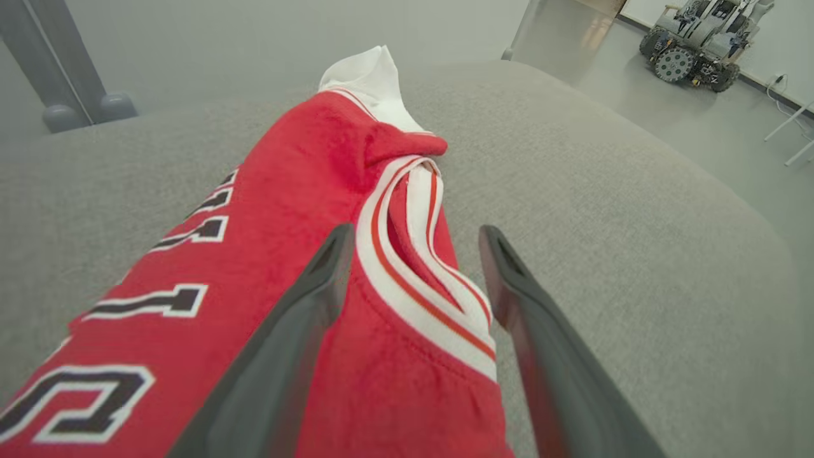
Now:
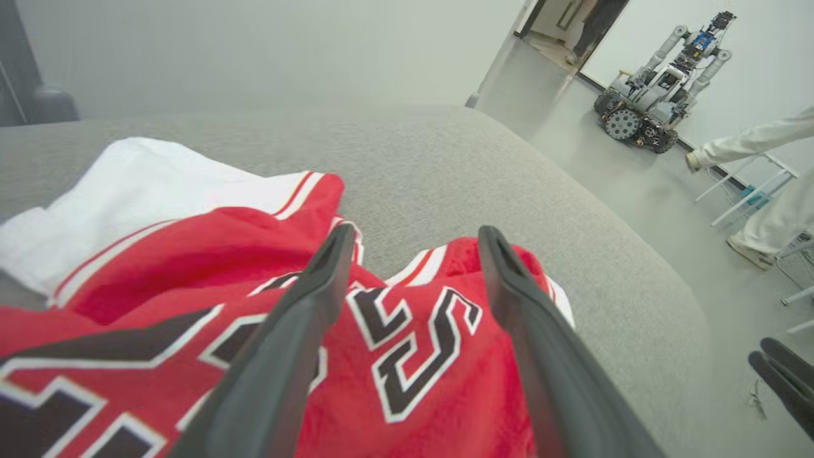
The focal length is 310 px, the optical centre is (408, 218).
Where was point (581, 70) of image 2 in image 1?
[621, 11]
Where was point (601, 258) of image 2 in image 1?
[671, 196]
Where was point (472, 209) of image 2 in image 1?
[526, 156]
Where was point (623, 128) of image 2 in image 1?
[675, 69]
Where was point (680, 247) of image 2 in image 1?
[750, 192]
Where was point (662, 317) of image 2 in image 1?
[744, 252]
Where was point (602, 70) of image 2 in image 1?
[644, 9]
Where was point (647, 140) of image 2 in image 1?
[704, 78]
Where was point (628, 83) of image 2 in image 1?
[677, 17]
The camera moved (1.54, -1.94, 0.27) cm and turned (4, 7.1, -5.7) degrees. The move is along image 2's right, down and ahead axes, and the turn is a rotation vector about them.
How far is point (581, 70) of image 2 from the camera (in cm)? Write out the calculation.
Same point in image 1: (621, 11)
Lens distortion: small
With the camera's turn undone = (621, 11) rotated by (-4, -7.1, 5.7) degrees = (578, 72)
Parallax in x = 578 − 581 = -3 px, too small to triangulate
Estimated depth ≈ 360.7 cm
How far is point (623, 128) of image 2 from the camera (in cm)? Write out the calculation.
Same point in image 1: (675, 69)
Lens distortion: too large to triangulate
Estimated depth ≈ 233.9 cm
